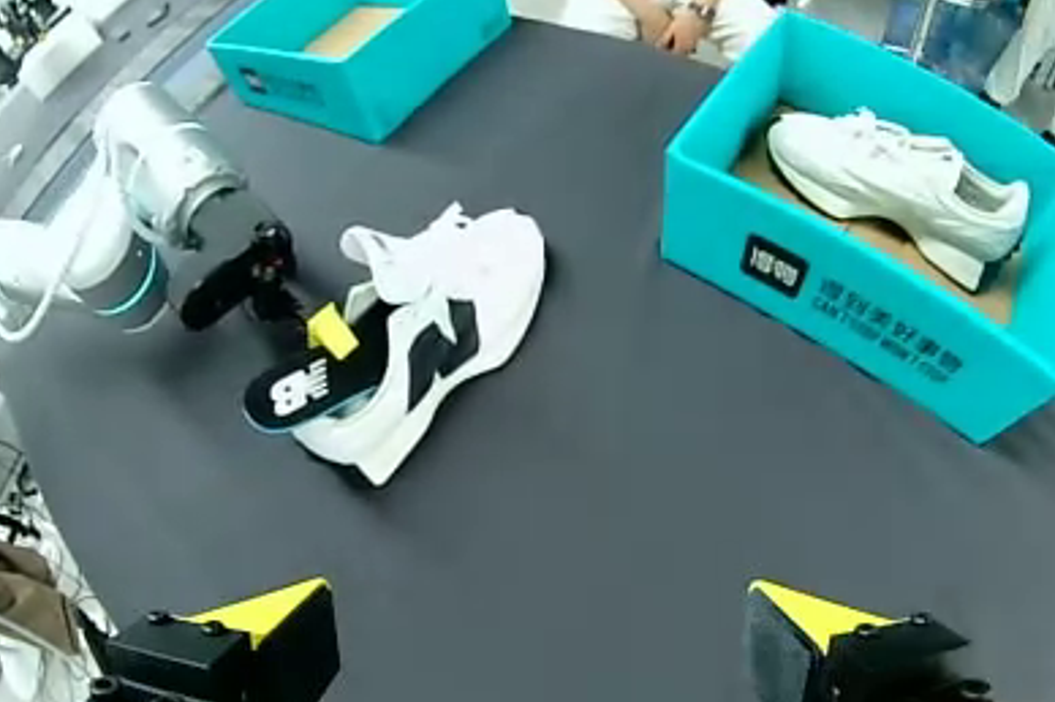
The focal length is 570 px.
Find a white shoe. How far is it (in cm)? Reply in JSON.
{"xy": [460, 284], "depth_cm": 47.4}
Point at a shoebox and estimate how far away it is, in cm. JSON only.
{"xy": [985, 355], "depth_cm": 34.0}
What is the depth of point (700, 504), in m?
0.442
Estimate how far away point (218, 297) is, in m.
0.412
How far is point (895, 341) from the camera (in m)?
0.404
